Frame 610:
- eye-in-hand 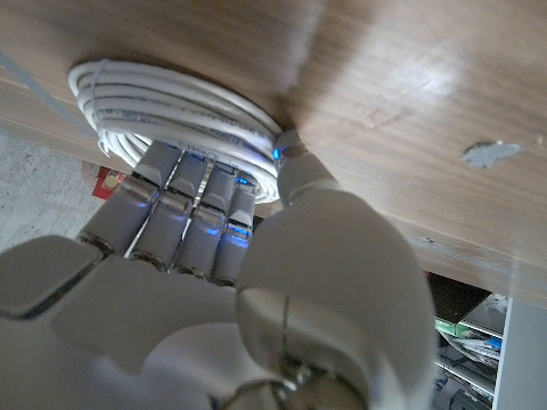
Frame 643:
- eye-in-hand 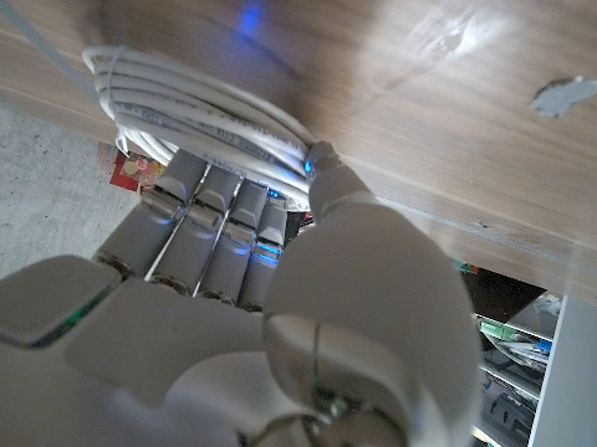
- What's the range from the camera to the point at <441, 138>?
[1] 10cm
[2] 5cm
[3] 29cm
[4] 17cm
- [4] 17cm
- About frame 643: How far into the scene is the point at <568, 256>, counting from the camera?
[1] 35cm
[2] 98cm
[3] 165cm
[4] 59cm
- [1] 35cm
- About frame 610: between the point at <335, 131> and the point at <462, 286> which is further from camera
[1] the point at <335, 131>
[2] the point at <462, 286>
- [2] the point at <462, 286>
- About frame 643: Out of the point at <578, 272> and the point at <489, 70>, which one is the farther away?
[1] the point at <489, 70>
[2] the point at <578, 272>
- [2] the point at <578, 272>
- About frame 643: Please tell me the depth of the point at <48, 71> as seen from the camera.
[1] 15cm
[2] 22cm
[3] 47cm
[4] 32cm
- [2] 22cm
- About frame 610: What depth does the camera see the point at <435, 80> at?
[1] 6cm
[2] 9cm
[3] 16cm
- [2] 9cm
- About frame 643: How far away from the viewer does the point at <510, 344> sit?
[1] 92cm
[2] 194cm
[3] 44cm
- [2] 194cm
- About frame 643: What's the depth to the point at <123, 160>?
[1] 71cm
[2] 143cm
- [1] 71cm
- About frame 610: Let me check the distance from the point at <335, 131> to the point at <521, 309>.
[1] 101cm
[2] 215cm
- [2] 215cm
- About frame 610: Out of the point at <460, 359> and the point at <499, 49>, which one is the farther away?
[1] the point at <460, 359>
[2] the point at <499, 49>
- [1] the point at <460, 359>
